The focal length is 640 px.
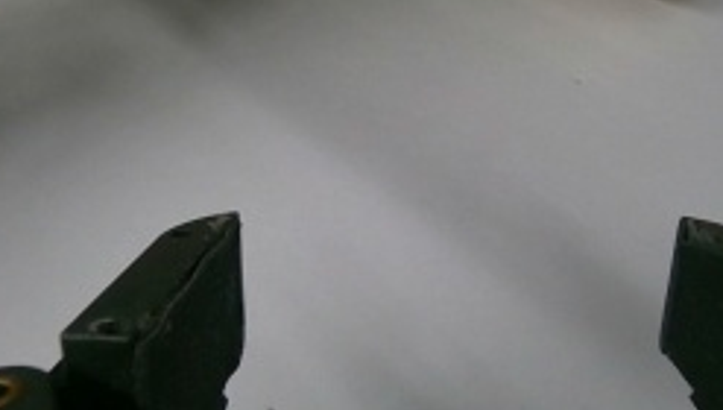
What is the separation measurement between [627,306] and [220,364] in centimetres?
10.8

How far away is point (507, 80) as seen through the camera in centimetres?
19.9

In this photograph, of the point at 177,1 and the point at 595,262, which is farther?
the point at 177,1

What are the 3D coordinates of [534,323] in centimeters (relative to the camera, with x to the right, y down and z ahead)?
(4.3, 2.9, 15.5)

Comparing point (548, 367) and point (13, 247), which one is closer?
point (548, 367)

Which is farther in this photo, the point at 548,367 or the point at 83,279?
the point at 83,279

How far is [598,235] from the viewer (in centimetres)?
16.6

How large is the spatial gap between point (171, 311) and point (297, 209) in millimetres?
110

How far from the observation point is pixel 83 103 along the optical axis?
0.216 metres

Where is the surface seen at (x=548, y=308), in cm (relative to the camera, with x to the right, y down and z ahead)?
(4.7, 2.6, 15.7)

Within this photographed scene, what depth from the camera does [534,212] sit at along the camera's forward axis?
0.564 ft

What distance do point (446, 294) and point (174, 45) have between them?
13.3 cm

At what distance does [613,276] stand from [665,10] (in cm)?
10.5

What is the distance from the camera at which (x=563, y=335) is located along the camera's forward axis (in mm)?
153

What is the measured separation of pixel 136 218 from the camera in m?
0.188

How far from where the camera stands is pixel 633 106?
0.188 metres

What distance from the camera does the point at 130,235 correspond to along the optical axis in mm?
185

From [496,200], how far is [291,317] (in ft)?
0.210

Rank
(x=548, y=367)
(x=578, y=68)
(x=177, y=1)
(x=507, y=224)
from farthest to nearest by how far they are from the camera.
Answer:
1. (x=177, y=1)
2. (x=578, y=68)
3. (x=507, y=224)
4. (x=548, y=367)

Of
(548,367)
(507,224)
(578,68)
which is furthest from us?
(578,68)

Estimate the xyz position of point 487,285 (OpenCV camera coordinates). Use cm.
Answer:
(3.2, 2.1, 16.2)

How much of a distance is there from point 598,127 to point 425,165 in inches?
2.08

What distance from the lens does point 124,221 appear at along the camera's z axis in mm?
188
